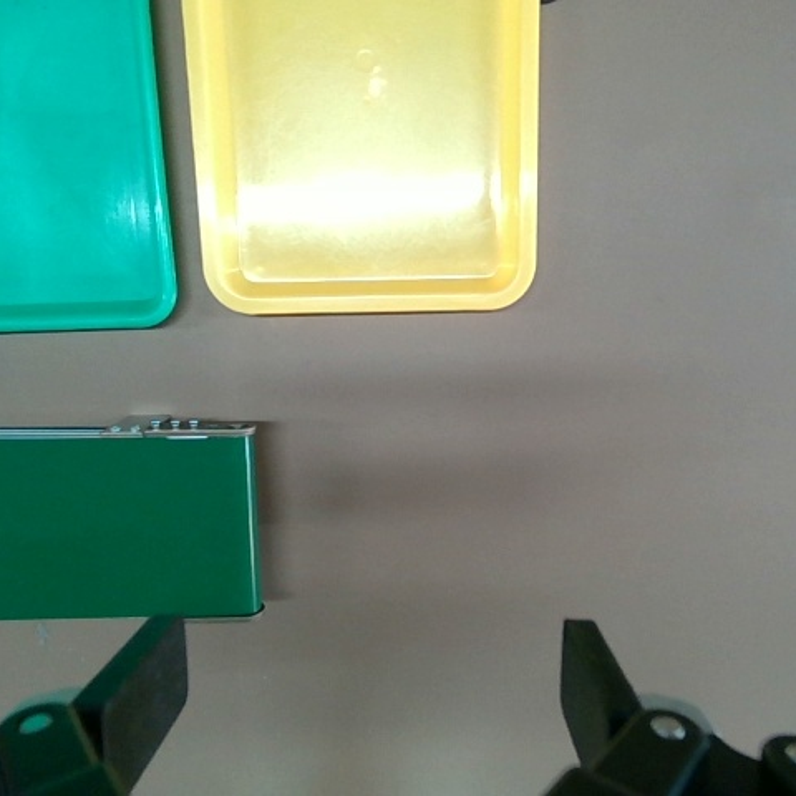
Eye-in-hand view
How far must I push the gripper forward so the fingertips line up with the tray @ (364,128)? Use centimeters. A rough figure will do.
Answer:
About 38 cm.
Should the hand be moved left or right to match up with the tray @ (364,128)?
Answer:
Left.
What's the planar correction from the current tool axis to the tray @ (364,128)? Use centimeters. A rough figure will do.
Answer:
Left 3 cm, up 24 cm.
